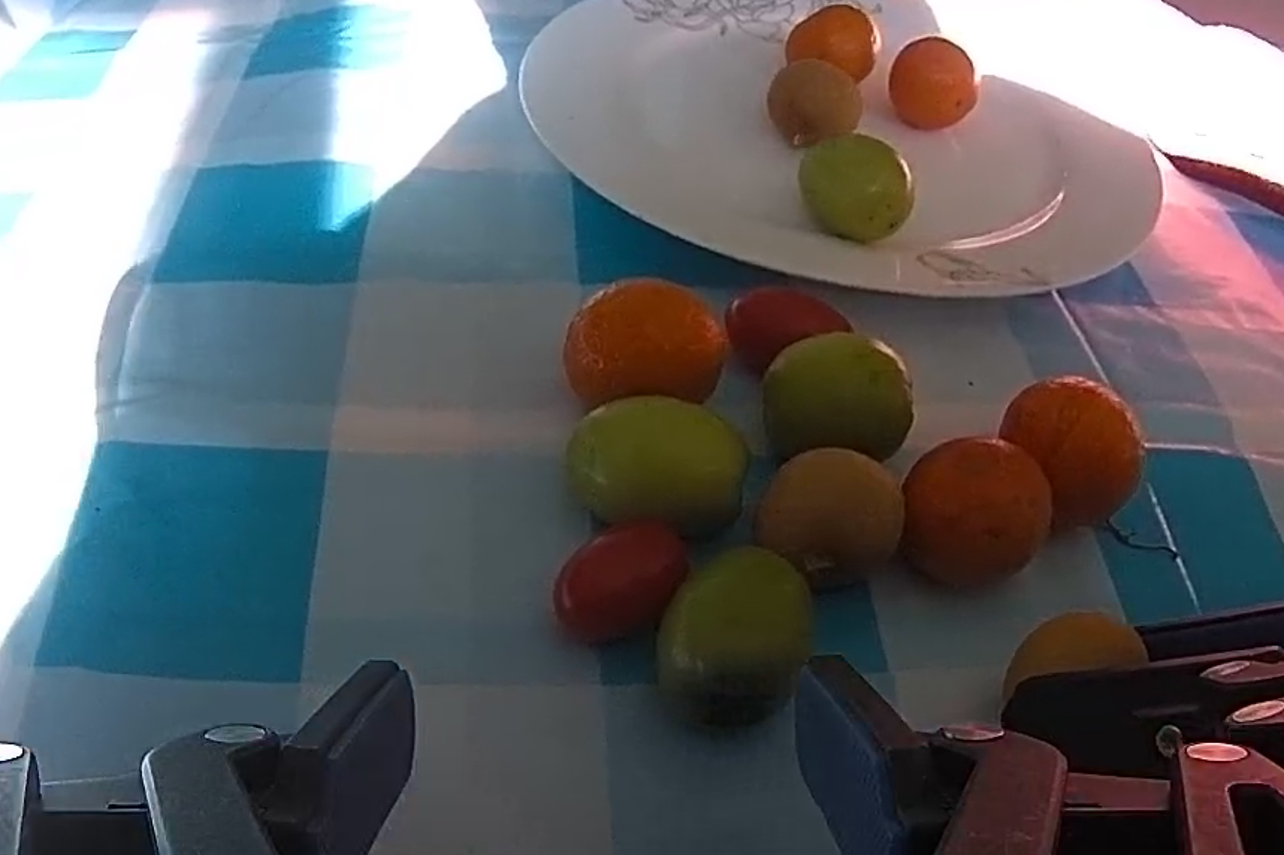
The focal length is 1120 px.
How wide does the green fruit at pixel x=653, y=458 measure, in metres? 0.024 m
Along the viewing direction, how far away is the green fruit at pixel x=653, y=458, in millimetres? 215 mm
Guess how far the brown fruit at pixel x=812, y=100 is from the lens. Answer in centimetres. 31.6 cm
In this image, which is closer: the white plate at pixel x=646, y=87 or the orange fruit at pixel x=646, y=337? The orange fruit
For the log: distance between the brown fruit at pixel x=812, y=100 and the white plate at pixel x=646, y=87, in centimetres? 5.8 cm
